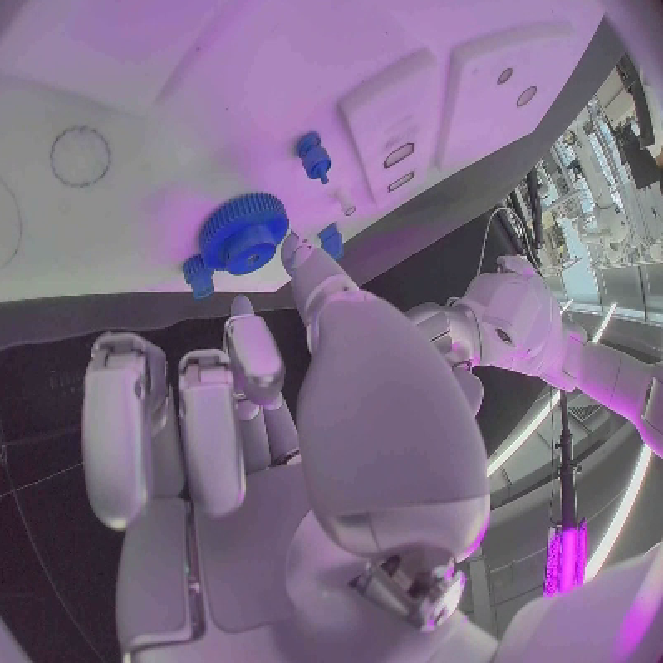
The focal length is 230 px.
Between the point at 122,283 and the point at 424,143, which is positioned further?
the point at 424,143

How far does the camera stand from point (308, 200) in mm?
152

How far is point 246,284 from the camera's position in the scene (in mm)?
237

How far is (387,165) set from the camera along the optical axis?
13.9 cm

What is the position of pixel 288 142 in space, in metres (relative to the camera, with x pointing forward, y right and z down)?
(0.095, -0.020, -0.076)

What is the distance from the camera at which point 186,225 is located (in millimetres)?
107

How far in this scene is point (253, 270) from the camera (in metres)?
0.154

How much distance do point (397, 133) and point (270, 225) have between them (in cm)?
9.2

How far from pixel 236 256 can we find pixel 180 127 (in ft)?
0.241

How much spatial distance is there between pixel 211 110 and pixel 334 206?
0.128m

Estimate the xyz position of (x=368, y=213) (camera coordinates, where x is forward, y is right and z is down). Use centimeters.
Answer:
(22.2, 4.0, -9.9)

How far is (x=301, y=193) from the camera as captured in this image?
0.461ft

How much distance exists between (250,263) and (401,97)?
0.402 feet

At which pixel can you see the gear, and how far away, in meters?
[241, 231], 0.120 meters

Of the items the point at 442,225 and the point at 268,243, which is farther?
the point at 442,225

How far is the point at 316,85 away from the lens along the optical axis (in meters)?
0.072

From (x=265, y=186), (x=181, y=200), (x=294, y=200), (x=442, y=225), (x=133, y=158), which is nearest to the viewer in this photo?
(x=133, y=158)

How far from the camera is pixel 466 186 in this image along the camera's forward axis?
270mm
